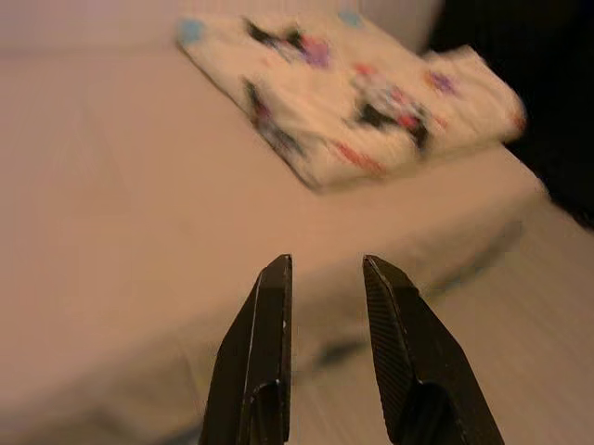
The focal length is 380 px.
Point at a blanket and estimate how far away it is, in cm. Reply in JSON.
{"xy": [354, 103], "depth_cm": 81.7}
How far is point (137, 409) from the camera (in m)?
0.515
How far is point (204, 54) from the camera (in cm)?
96.9
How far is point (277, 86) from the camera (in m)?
0.755
